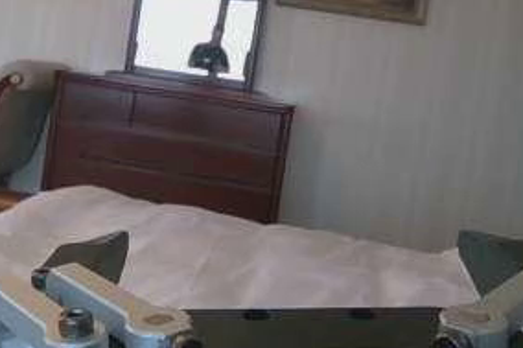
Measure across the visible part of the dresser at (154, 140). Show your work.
Actual size ≈ 110.0 cm
Edge pixels: (49, 124), (284, 161)
Size in pixels = √((284 - 49)² + (161 - 124)²) = 238 px
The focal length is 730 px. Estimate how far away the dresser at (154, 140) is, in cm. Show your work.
Distance from the camera = focal length × actual size / size in pixels = 730 × 110.0 / 238 = 337.4 cm
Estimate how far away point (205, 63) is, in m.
3.748
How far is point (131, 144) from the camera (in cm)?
334.1
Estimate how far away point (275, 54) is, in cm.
375.2
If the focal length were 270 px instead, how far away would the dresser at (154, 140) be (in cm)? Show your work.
Distance from the camera = focal length × actual size / size in pixels = 270 × 110.0 / 238 = 124.8 cm
